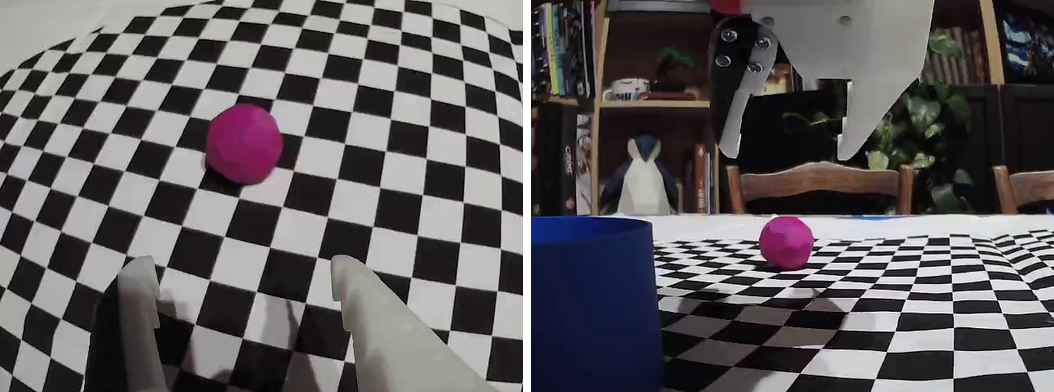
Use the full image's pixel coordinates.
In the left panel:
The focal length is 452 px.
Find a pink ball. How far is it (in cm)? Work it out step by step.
Position in the image: (245, 143)
Edge pixels: (226, 179), (261, 108)
Span in pixels = sqrt((261 - 226)^2 + (179 - 108)^2) = 79 px
Actual span ≈ 3.4 cm
Depth = focal length * actual span / span in pixels = 452 * 3.4 / 79 = 19.5 cm
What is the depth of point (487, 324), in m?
0.164
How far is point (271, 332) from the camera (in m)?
0.167
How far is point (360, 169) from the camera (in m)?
0.205
